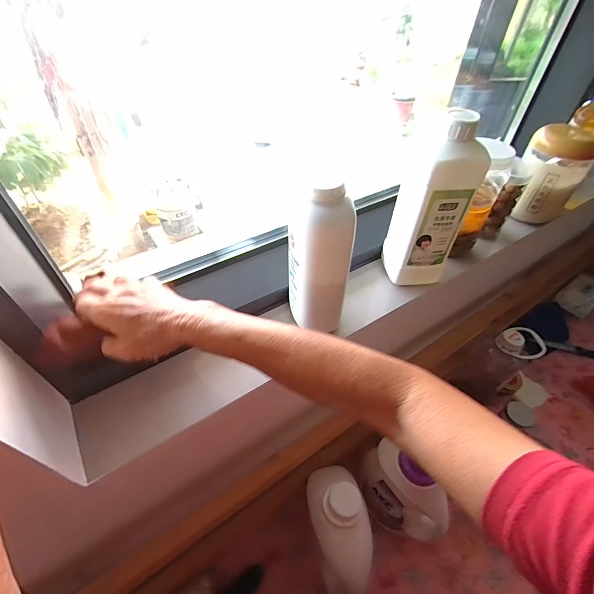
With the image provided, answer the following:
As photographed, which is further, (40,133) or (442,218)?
(40,133)

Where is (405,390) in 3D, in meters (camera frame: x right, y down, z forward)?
(0.081, 0.070, 0.249)

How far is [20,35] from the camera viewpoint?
1760 millimetres

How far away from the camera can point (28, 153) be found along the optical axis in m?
1.985

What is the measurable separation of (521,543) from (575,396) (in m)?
0.995

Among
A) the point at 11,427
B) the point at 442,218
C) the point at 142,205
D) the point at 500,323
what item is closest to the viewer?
the point at 11,427

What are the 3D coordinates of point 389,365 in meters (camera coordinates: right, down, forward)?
(0.073, 0.054, 0.263)

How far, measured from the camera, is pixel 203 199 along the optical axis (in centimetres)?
244.8

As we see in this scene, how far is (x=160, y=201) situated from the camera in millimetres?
2503

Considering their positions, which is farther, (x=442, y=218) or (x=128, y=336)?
(x=442, y=218)

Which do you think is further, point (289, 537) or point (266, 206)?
point (266, 206)

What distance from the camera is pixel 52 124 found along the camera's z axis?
206.1 cm

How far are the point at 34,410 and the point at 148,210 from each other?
251.8cm

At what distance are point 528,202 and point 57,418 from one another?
0.753 meters

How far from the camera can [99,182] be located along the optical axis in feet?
7.504

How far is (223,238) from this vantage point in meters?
2.385

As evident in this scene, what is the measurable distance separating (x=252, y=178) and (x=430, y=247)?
2024 mm

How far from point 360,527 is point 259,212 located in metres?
2.065

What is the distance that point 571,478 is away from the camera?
0.175 meters

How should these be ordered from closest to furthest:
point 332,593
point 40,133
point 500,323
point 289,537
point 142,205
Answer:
point 332,593 < point 289,537 < point 500,323 < point 40,133 < point 142,205

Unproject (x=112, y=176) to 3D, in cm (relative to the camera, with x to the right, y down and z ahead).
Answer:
(-128.2, -83.5, 231.2)

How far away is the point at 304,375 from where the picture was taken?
0.898 ft

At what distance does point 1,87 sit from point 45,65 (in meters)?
0.268
